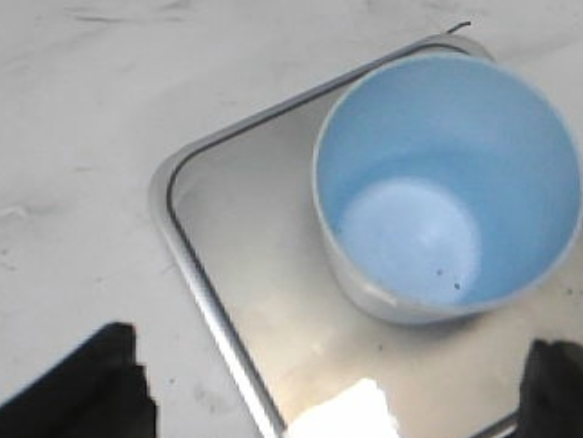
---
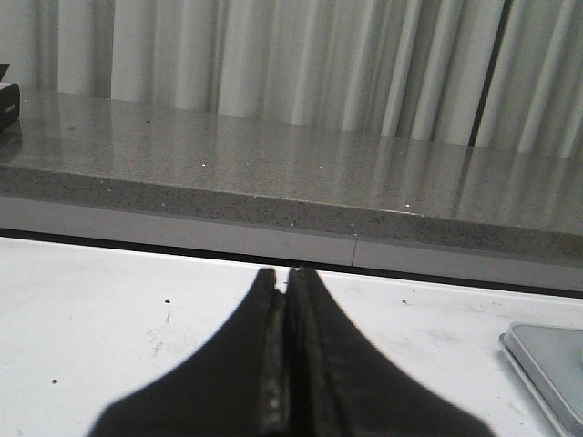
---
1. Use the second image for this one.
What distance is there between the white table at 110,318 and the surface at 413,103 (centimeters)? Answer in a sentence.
As the crow flies, the white table at 110,318 to the surface at 413,103 is 83.1 centimetres.
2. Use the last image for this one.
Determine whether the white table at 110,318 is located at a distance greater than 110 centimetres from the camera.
No
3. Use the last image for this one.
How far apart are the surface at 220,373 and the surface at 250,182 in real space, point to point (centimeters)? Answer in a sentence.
The 3D distance between the surface at 220,373 and the surface at 250,182 comes to 55.5 centimetres.
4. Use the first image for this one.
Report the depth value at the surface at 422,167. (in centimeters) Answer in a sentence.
The distance between the camera and the surface at 422,167 comes out to 30.7 centimetres.
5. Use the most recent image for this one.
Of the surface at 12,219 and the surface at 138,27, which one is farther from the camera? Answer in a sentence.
For the surface at 138,27 versus the surface at 12,219, the deeper object is the surface at 138,27.
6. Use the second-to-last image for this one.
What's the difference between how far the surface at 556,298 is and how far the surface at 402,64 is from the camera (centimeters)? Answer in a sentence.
Along the viewing axis, the surface at 556,298 lies beyond the surface at 402,64 by 7.0 centimetres.
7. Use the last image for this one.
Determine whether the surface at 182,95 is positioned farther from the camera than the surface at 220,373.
Yes
